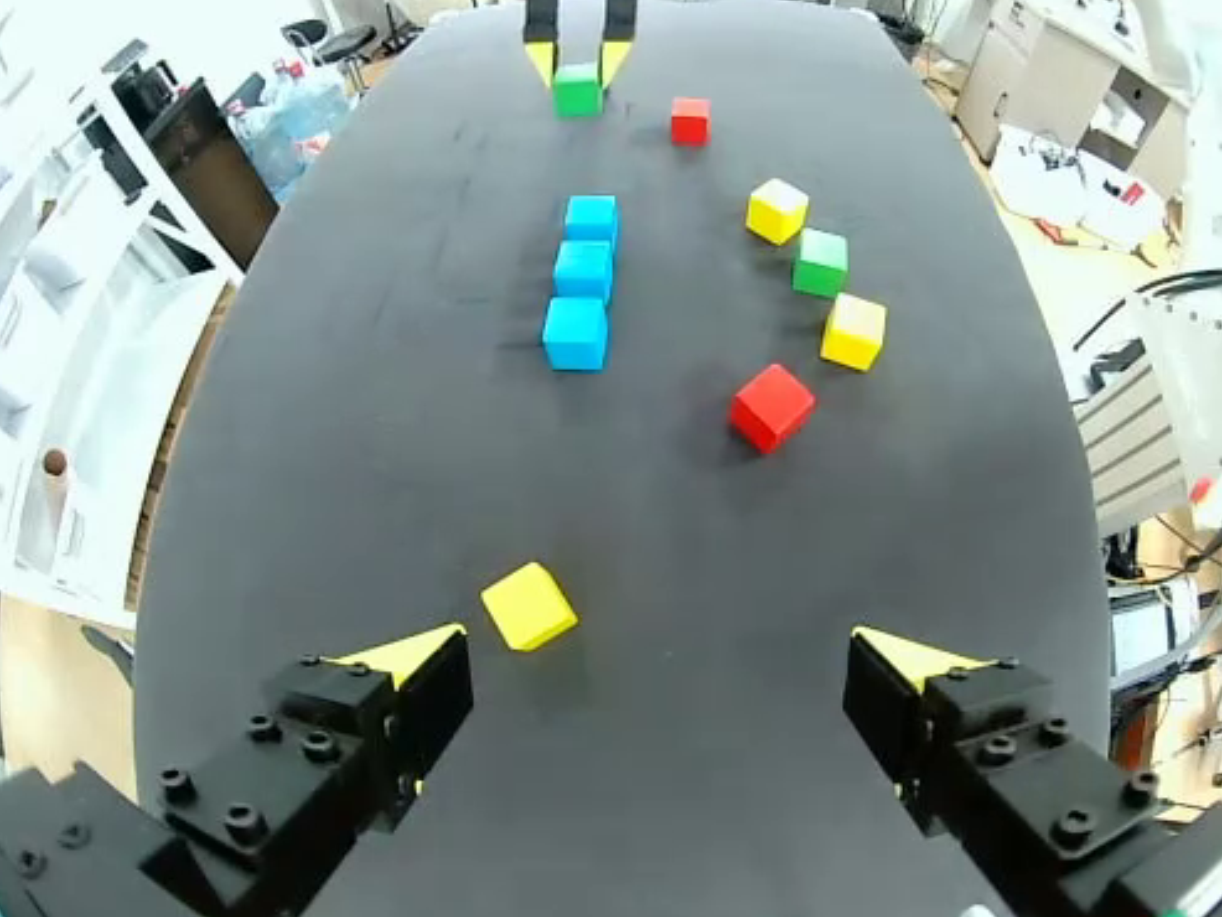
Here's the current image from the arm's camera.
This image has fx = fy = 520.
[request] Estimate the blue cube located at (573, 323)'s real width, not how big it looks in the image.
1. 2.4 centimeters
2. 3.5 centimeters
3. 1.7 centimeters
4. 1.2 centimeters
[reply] 2
